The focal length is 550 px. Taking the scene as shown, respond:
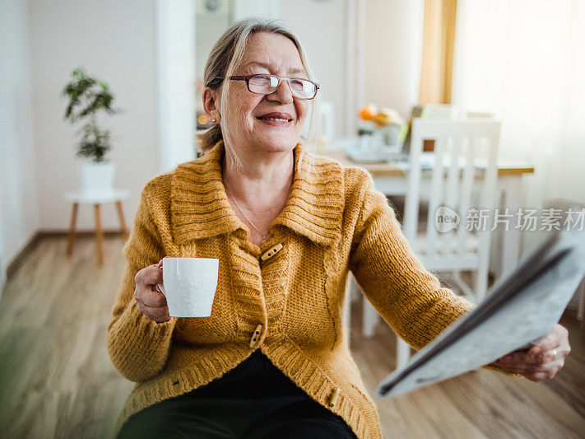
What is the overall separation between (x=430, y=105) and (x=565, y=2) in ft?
2.87

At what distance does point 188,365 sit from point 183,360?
0.02 metres

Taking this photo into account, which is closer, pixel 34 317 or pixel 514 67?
pixel 34 317

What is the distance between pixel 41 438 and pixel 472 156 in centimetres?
175

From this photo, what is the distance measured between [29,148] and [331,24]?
8.51ft

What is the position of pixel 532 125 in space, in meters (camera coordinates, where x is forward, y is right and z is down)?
(2.96, 1.28, -0.50)

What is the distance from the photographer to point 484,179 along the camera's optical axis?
7.83 feet

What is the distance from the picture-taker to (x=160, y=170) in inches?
169

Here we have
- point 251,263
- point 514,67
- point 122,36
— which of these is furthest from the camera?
point 122,36

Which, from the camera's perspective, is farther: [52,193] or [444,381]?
[52,193]

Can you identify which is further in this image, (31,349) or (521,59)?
(521,59)

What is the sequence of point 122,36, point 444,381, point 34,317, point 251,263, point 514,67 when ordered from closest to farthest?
point 251,263, point 444,381, point 34,317, point 514,67, point 122,36

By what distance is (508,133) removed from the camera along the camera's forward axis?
318 centimetres

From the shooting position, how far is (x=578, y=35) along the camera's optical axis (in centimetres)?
254

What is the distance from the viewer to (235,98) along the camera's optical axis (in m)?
1.07

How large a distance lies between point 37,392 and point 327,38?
368 cm

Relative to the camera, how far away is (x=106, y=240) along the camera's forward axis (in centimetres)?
421

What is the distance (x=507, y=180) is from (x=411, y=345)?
158cm

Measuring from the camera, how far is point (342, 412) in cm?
97

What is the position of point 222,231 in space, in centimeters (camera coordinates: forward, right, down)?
(104, -13, 2)

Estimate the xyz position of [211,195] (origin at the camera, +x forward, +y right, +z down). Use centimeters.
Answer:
(109, -16, -5)

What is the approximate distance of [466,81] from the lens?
3.65 meters

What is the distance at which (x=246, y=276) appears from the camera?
101 cm
